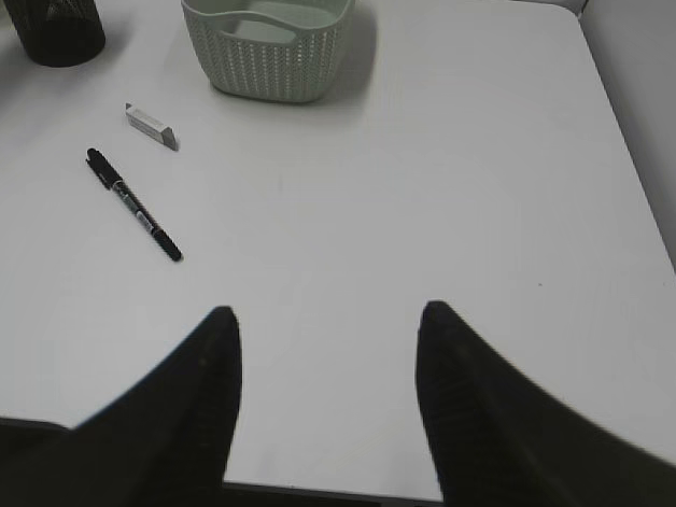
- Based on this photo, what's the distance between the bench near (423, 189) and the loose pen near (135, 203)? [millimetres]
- 235 millimetres.
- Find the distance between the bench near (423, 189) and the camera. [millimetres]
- 450 millimetres.
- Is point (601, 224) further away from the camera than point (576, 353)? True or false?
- True.
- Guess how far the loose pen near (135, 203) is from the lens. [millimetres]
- 412 millimetres.
